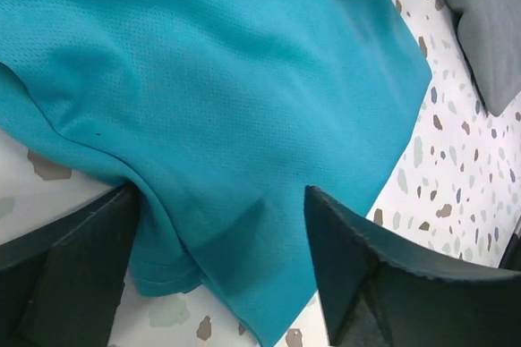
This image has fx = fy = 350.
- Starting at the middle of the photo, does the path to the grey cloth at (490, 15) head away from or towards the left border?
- Away from
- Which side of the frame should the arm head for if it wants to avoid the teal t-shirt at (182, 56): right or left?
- Right
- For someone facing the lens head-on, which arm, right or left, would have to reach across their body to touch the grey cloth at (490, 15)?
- Right
